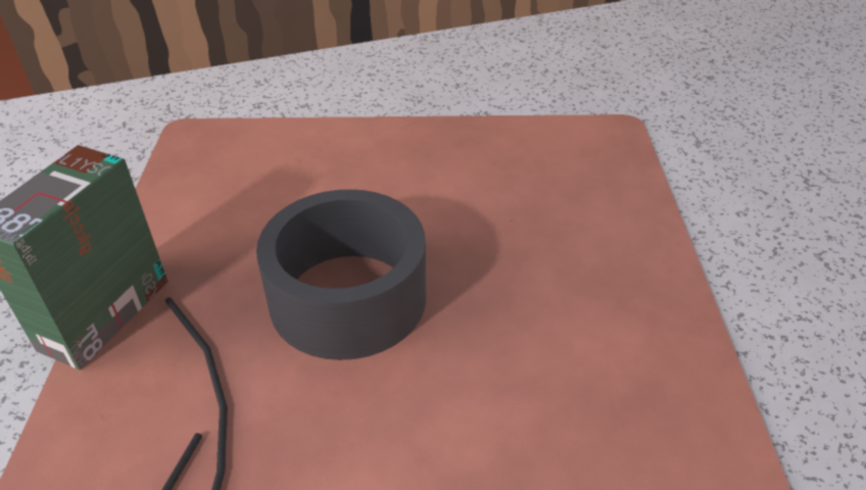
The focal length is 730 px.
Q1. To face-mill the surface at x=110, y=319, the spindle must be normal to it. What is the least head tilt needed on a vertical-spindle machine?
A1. 90°

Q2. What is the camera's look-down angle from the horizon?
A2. 43°

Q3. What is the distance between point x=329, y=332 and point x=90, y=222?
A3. 140 millimetres

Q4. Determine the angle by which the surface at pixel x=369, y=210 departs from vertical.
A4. 0°

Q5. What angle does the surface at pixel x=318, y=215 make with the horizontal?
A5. 90°

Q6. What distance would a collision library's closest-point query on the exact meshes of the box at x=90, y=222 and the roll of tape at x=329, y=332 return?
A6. 68 millimetres

